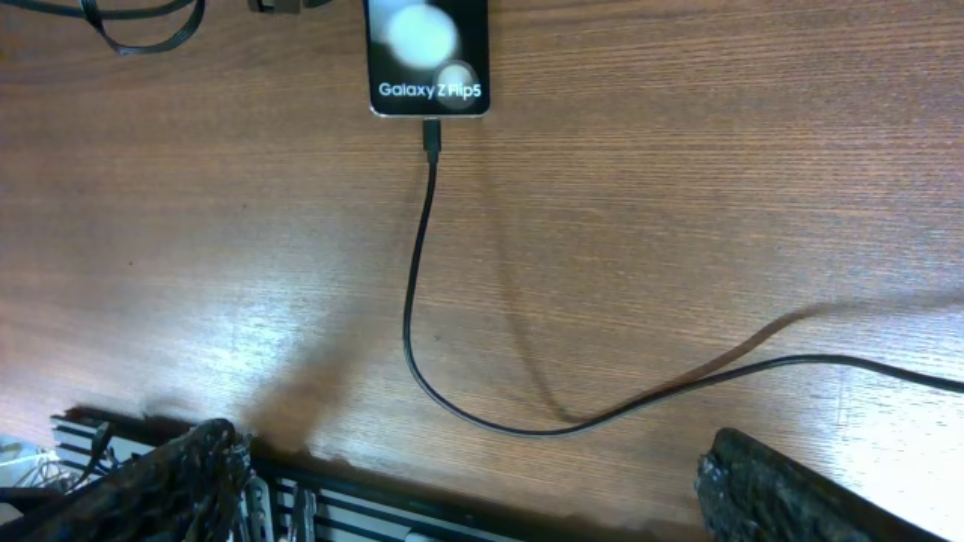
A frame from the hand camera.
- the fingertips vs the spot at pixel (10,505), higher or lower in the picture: Higher.
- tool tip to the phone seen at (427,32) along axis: 24.8 cm.
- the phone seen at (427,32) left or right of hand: Left.
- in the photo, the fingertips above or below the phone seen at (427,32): Below.
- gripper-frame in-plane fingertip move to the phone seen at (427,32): Left by 3.2 cm, up by 8.0 cm.
